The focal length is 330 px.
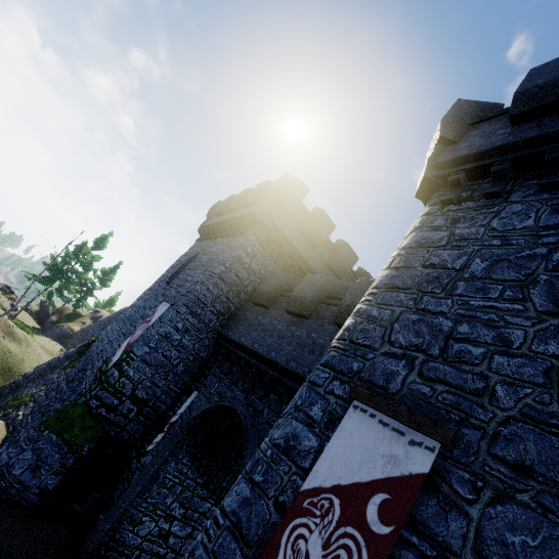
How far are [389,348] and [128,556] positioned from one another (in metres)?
13.2

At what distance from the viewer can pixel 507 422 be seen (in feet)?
12.6

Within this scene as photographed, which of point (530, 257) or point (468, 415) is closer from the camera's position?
point (468, 415)

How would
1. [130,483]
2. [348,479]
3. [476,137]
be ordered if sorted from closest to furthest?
[348,479] → [476,137] → [130,483]

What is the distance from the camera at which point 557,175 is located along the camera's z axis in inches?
231

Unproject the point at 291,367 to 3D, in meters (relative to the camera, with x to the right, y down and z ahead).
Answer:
(0.40, 2.82, 10.79)

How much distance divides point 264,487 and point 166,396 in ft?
36.6

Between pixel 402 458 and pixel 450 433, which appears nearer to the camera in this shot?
pixel 450 433

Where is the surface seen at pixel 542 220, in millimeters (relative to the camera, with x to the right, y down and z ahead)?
(4587, -1033, 5513)

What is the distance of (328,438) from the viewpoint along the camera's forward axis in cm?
527

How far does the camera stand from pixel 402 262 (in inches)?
283

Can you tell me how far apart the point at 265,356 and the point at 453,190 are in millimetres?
8070

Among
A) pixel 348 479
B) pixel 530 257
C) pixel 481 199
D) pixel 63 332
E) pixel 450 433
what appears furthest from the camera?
pixel 63 332

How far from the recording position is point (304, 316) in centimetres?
1209

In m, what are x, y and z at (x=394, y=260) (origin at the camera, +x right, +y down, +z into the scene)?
(2.65, -0.45, 7.42)

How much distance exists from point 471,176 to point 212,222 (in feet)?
60.7

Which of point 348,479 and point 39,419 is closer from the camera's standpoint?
point 348,479

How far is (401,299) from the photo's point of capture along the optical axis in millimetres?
6384

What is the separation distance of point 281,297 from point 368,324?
837cm

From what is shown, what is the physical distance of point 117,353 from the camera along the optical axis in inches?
633

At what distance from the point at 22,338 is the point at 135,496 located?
18557 millimetres

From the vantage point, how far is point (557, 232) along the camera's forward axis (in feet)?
16.9

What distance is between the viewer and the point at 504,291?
16.5 feet
